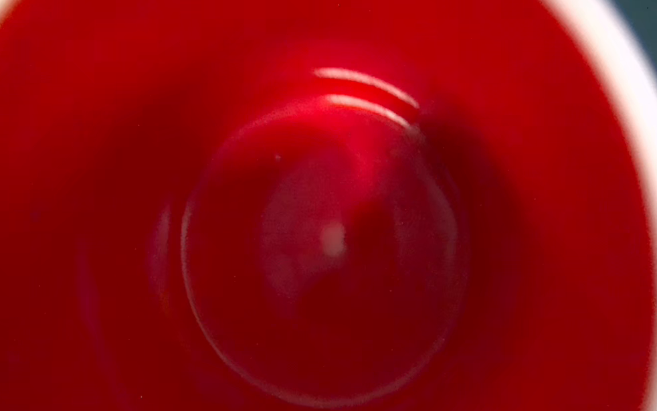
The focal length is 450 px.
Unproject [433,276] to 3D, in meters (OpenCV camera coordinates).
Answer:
(0.025, 0.017, 0.113)

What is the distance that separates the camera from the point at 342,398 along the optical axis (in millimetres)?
111

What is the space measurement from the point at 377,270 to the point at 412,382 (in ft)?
0.088

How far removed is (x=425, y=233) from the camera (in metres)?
0.114

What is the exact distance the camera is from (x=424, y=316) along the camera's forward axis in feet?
0.370

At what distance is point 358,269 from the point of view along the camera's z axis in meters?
0.115

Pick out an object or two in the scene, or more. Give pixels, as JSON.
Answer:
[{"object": "ceramic mug", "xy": [291, 259]}]

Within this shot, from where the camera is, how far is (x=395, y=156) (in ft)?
0.382

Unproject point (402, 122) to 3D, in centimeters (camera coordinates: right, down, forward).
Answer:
(1.7, -1.8, 11.5)

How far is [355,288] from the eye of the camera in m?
0.115

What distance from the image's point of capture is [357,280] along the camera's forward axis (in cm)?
11.5

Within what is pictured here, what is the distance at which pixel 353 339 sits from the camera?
0.370 ft
